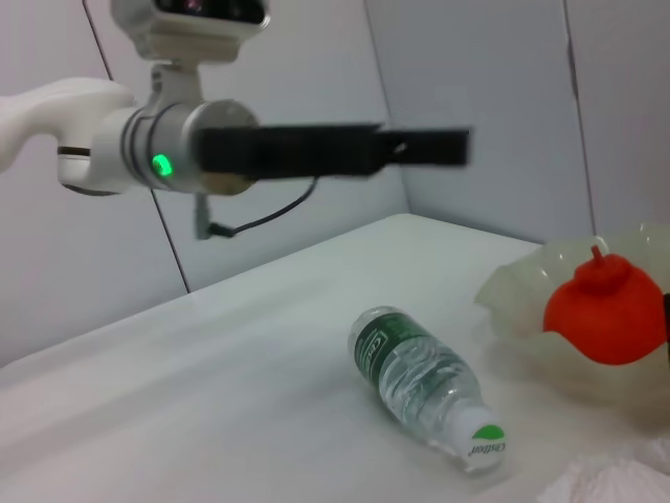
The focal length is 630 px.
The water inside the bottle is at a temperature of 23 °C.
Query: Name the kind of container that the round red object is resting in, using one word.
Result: Bowl
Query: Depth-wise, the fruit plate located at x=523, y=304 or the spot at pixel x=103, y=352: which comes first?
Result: fruit plate located at x=523, y=304
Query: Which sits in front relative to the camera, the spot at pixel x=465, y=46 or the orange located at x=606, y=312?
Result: orange located at x=606, y=312
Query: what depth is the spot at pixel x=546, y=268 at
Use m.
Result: 0.547
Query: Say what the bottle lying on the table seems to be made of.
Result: The bottle seems to be made of clear plastic.
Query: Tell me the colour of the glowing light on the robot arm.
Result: The glowing light is green.
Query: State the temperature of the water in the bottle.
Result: The water in the bottle is at 23 °C.
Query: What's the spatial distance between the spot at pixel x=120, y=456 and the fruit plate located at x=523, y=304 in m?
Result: 0.350
